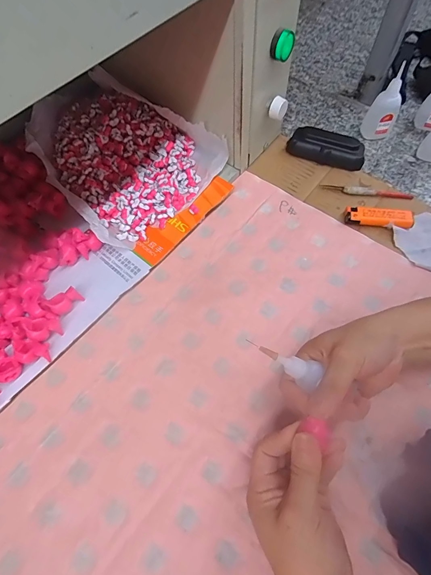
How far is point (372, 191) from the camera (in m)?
0.43
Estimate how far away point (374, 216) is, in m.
0.40
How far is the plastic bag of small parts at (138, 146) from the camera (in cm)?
44.1
